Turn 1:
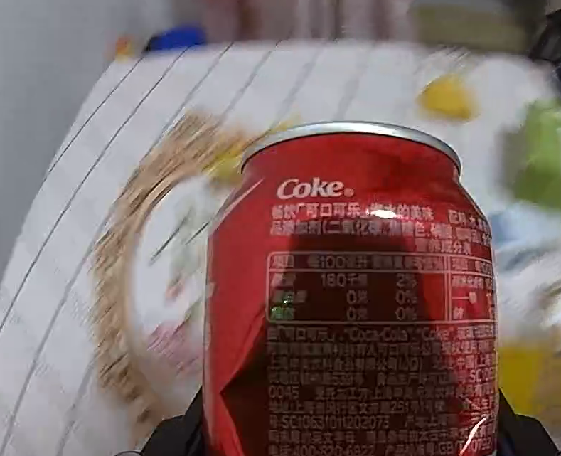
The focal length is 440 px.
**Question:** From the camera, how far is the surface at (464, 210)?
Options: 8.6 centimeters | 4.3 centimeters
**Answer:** 8.6 centimeters

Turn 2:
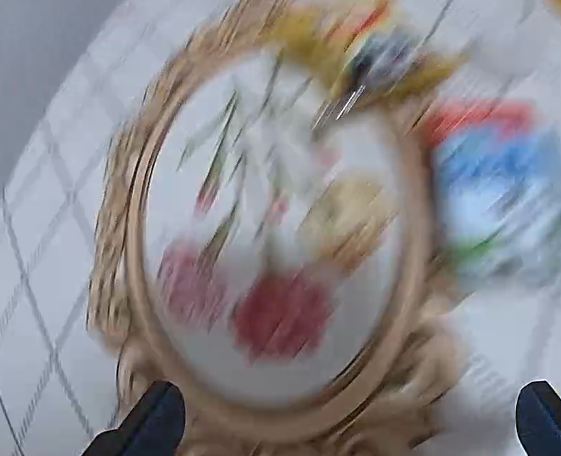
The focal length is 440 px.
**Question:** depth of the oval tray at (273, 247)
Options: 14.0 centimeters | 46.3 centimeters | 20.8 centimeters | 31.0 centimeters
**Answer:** 20.8 centimeters

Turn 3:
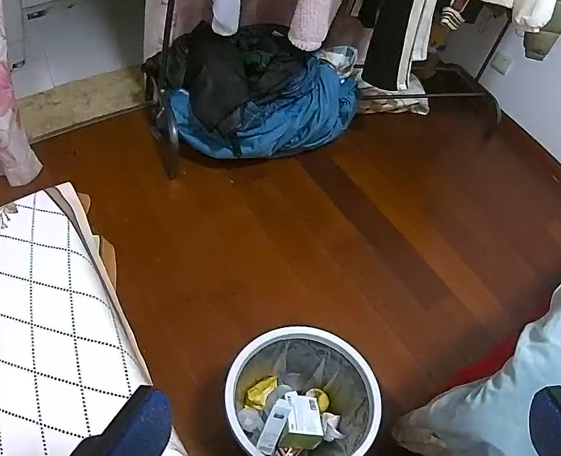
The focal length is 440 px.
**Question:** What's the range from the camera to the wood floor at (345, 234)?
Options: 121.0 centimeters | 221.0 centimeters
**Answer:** 121.0 centimeters

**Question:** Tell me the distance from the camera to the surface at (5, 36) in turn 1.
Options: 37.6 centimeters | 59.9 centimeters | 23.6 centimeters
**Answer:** 59.9 centimeters

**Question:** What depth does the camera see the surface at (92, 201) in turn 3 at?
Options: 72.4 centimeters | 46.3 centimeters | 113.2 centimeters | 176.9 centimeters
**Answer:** 113.2 centimeters

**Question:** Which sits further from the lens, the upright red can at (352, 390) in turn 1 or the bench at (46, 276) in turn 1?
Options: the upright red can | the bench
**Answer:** the bench

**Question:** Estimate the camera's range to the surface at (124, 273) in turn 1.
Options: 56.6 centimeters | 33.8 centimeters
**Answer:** 33.8 centimeters

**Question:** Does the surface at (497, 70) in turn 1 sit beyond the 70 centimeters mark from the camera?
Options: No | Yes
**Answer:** No

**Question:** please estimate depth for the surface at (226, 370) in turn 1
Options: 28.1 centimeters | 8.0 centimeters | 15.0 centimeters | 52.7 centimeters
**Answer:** 8.0 centimeters

